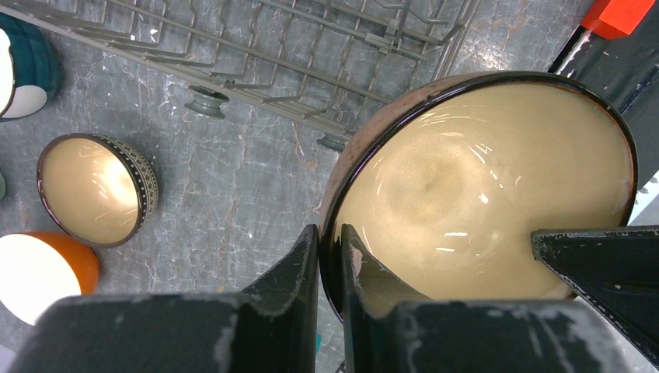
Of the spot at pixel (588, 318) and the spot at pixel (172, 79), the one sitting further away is the spot at pixel (172, 79).
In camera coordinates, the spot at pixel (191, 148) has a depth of 346mm.
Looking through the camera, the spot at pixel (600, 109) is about 125mm away.
